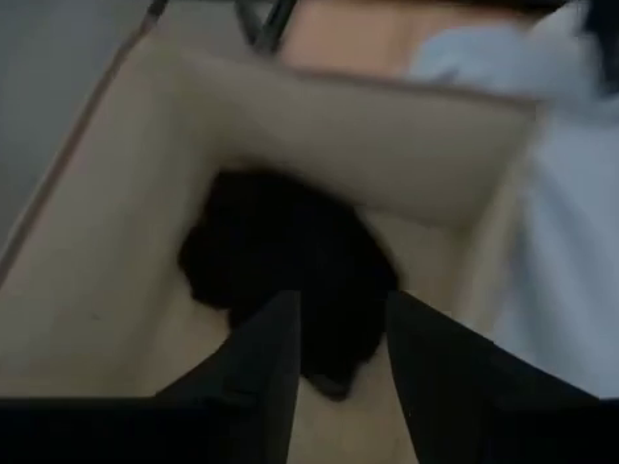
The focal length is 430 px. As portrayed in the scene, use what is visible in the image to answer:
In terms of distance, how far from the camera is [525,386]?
0.06 m

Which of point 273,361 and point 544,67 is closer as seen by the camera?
point 273,361

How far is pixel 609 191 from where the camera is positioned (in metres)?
0.31

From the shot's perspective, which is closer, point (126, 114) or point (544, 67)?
point (126, 114)

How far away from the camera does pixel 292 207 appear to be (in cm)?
40.3

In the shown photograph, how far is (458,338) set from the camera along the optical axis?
0.08m

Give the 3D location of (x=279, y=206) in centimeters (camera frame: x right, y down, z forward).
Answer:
(-2.9, -2.4, 40.8)

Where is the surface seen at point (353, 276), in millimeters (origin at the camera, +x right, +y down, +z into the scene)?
(37, 38, 368)

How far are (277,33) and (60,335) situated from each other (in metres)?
0.45

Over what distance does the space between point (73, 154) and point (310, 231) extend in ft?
0.65

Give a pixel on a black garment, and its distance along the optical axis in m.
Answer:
[283, 264], 0.386 m

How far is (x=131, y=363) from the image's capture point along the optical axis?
37.4 cm

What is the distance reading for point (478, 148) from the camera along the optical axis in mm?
258

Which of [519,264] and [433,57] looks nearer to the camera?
[519,264]

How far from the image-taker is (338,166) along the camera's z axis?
34.4 centimetres

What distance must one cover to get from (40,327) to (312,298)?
20.1cm

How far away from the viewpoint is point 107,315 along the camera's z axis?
33.9 cm

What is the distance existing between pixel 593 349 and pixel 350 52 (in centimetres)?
42.5
